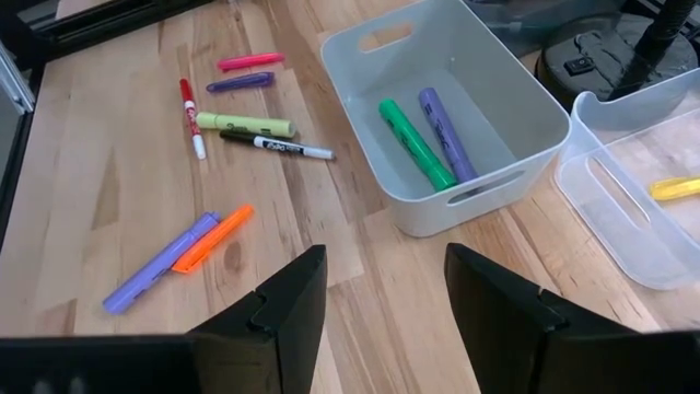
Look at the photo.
Across the image, toward the green marker seen at (441,176), which way does the purple marker seen at (120,300) need to go? Left or right?
right
In this frame, does nudging the gripper right put more distance between it and the orange marker seen at (195,255)? (Y/N)
Y
To get to the purple marker seen at (120,300), what vertical direction in the photo does the green marker seen at (441,176) need to move in?
down
